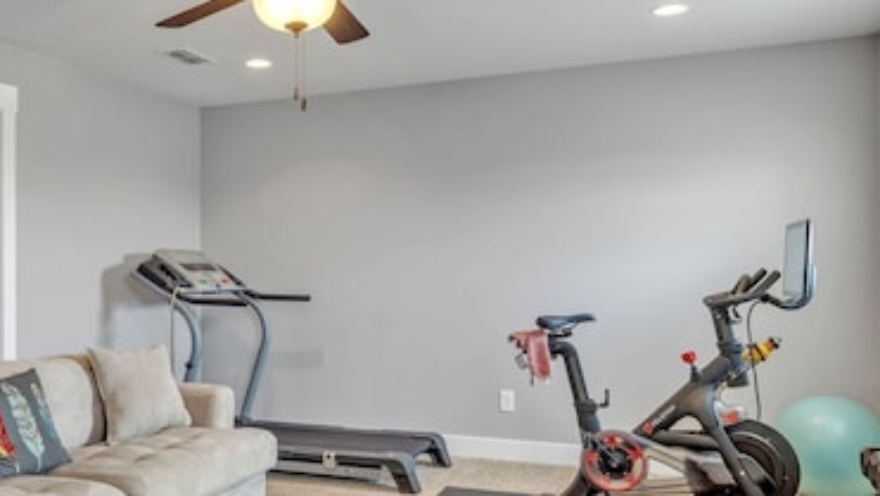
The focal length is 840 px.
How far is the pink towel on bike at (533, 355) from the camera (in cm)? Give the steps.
Opposite edges: (535, 327), (535, 383)
True size ≈ 26.9 cm
Size in the image = 383 - 327 = 56 px
Distance = focal length * true size / size in the image = 840 * 26.9 / 56 = 403.5 cm
